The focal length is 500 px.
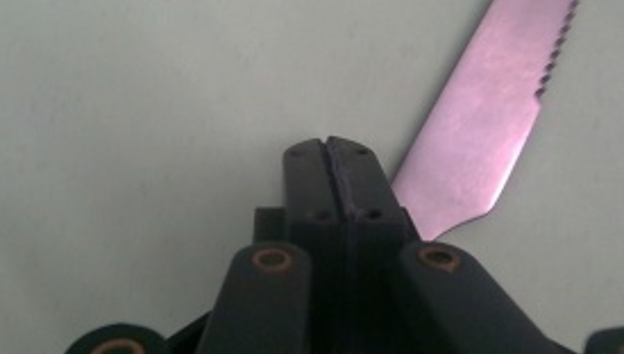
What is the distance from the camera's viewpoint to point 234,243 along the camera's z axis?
10.9cm

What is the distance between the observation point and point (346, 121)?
0.111 meters

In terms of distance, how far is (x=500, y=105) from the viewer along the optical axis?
112 millimetres

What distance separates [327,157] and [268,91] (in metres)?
0.023

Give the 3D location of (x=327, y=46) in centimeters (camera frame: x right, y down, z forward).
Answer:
(0.3, -3.0, 11.1)

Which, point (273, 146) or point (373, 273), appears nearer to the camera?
point (373, 273)

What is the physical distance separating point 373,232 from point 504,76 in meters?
0.058

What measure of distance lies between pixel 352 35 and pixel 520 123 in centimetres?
4.2

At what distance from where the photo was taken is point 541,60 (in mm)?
112

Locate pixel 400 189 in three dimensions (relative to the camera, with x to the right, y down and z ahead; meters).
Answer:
(0.019, 0.003, 0.111)

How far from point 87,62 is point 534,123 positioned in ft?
0.335

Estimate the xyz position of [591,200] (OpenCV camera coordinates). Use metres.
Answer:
(0.060, 0.005, 0.111)

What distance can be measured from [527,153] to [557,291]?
0.099 ft

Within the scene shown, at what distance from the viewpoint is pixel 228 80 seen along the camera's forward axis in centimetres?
11.0

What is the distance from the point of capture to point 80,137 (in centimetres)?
10.9

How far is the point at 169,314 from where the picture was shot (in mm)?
108

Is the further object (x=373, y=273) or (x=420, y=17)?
(x=420, y=17)

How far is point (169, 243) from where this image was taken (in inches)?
4.27

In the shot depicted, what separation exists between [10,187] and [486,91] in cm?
11.0

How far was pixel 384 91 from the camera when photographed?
0.111m
